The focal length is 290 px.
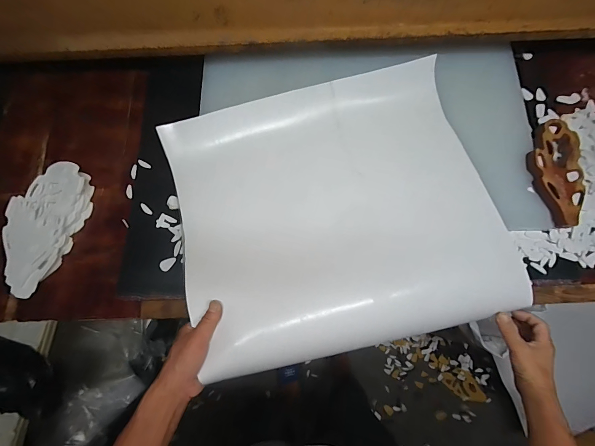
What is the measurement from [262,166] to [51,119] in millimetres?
496

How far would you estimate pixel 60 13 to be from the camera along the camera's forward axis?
52.9 cm

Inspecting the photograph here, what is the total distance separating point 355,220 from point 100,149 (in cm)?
58.7

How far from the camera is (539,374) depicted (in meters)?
0.468

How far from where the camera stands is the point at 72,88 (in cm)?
68.7

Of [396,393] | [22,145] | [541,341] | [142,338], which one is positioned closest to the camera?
[541,341]

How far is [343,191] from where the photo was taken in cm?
67.4

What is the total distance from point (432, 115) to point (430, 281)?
35.1cm

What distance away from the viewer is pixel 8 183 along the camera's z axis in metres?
0.623

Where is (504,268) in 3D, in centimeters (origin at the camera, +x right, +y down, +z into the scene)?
(39.1, 8.6, 55.7)

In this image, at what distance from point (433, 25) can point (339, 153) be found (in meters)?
0.306

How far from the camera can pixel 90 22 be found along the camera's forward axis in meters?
0.562

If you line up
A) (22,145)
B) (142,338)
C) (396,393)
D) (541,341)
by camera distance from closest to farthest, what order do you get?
(541,341) < (22,145) < (142,338) < (396,393)

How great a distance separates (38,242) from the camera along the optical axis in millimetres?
567

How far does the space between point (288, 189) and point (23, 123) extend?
606mm

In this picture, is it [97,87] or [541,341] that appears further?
[97,87]

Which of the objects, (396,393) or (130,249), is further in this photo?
(396,393)

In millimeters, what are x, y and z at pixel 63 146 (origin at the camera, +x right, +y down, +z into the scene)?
(-519, -170, 655)

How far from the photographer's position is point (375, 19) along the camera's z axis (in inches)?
22.21

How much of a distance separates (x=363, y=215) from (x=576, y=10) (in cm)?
57.2

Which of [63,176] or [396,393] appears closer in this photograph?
[63,176]

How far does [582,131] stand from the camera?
2.155 ft

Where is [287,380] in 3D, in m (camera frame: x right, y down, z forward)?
(-0.043, 0.687, 1.287)
